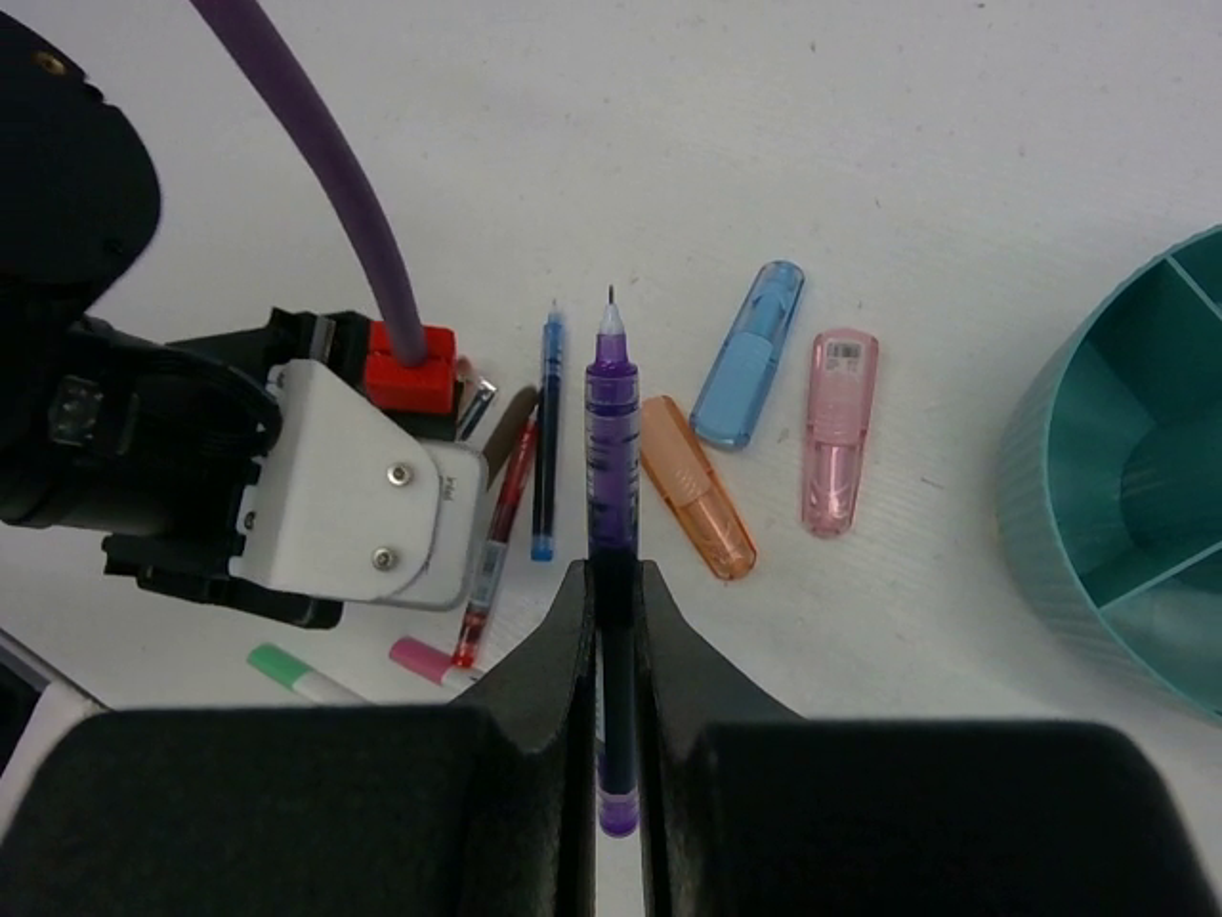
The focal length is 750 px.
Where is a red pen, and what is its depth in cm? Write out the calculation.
Position in the image: (478, 616)
Opposite edges: (462, 668), (533, 416)
Size in the image = sqrt((533 - 462)^2 + (668 - 416)^2) = 262 px
Real size: about 11.9 cm
Depth = focal length * real size / size in the image = 750 * 11.9 / 262 = 34.1 cm
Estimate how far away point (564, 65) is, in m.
0.380
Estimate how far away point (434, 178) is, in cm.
38.9
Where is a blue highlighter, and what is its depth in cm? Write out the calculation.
Position in the image: (732, 400)
Opposite edges: (713, 445), (786, 262)
Size in the image = sqrt((786 - 713)^2 + (445 - 262)^2) = 197 px
Real size: about 8.6 cm
Depth = focal length * real size / size in the image = 750 * 8.6 / 197 = 32.7 cm
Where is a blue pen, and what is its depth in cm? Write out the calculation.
Position in the image: (554, 329)
Opposite edges: (541, 561), (554, 305)
Size in the image = sqrt((554 - 541)^2 + (561 - 305)^2) = 256 px
Real size: about 12.1 cm
Depth = focal length * real size / size in the image = 750 * 12.1 / 256 = 35.4 cm
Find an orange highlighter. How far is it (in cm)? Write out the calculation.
Position in the image: (680, 472)
Opposite edges: (667, 502), (716, 476)
Size in the image = sqrt((716 - 667)^2 + (502 - 476)^2) = 55 px
Real size: about 2.3 cm
Depth = focal length * real size / size in the image = 750 * 2.3 / 55 = 31.4 cm
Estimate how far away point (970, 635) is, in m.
0.292
